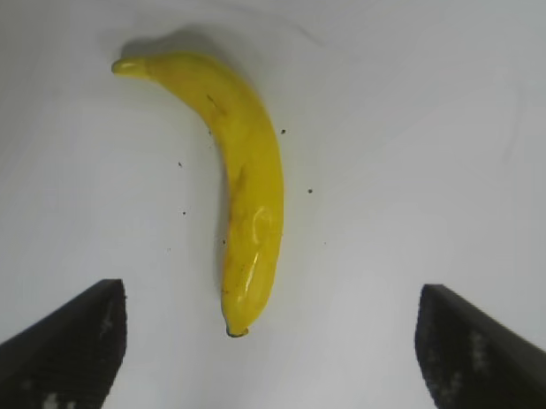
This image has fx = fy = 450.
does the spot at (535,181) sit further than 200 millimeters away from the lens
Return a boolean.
true
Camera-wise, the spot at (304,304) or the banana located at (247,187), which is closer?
That's the banana located at (247,187).
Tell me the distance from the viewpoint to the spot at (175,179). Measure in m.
0.284 meters.
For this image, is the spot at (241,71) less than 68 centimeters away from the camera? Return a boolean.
true
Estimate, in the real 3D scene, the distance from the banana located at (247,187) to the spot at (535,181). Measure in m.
They're about 0.186 meters apart.
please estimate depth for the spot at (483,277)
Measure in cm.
Estimated at 30.0 centimeters.
